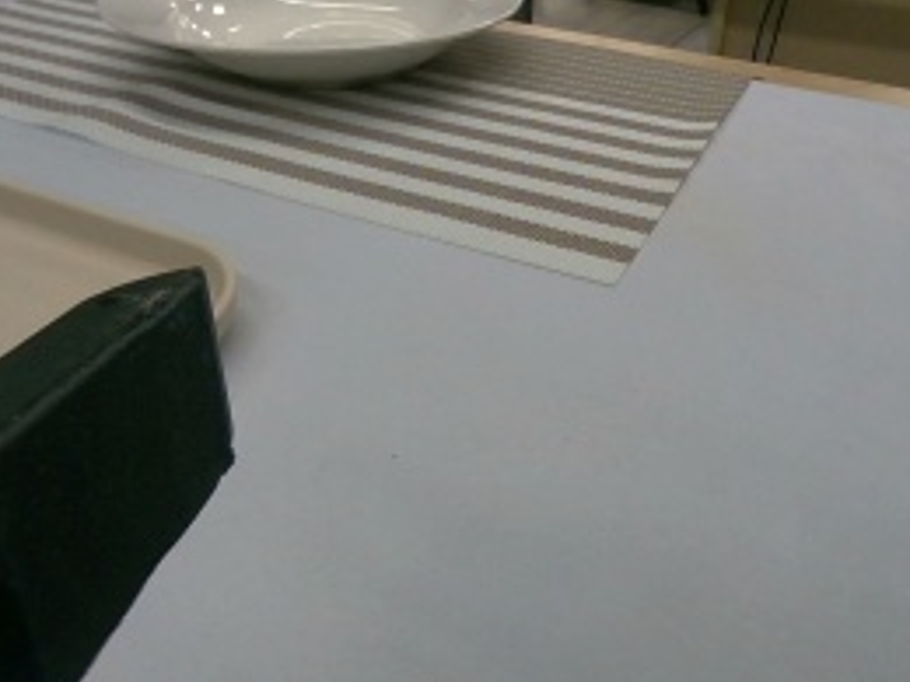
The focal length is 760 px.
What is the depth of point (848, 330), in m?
0.227
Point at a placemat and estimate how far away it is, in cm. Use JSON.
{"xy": [505, 152], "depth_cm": 31.8}
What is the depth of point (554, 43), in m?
0.437
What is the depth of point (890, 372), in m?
0.211
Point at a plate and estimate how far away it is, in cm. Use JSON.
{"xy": [313, 1], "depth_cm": 45.3}
